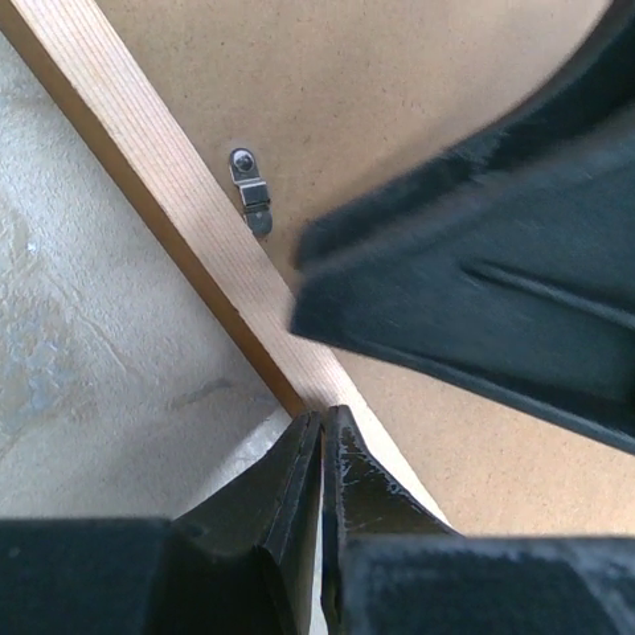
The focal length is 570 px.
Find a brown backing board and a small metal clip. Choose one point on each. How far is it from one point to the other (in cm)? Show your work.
Brown backing board: at (344, 86), depth: about 16.4 cm
Small metal clip: at (250, 184), depth: about 14.8 cm
Gap across the image: about 4.0 cm
Depth gap = 16.4 - 14.8 = 1.6 cm
Straight-line distance = sqrt(gap across the image^2 + depth gap^2) = sqrt(4.0^2 + 1.6^2) = 4.3 cm
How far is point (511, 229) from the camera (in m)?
0.11
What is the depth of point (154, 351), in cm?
14.6
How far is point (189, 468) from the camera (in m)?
0.15
